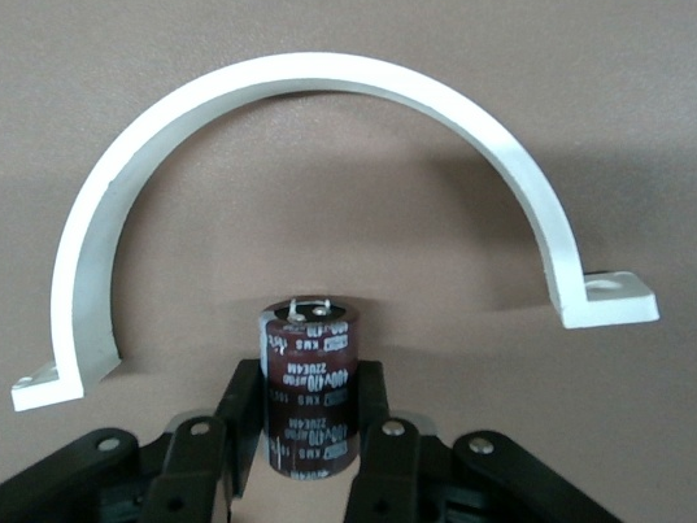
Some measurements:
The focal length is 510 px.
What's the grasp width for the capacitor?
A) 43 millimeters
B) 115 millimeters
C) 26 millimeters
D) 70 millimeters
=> C)
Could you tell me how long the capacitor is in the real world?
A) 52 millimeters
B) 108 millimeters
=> A)
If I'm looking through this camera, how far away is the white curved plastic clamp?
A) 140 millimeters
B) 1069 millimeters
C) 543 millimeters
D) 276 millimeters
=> A)
